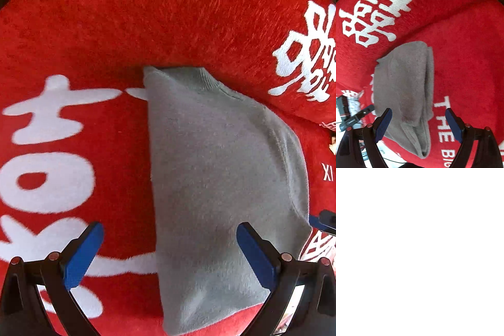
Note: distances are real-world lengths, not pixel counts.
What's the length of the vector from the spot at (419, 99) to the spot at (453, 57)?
~10.9cm

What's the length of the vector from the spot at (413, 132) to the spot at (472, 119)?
~12.4cm

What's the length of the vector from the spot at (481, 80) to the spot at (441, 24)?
~16.7cm

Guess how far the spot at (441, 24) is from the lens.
~16.0cm

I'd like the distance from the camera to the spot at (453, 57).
~14.9cm

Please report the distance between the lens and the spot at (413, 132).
~14.4cm

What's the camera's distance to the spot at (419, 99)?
~14.2cm

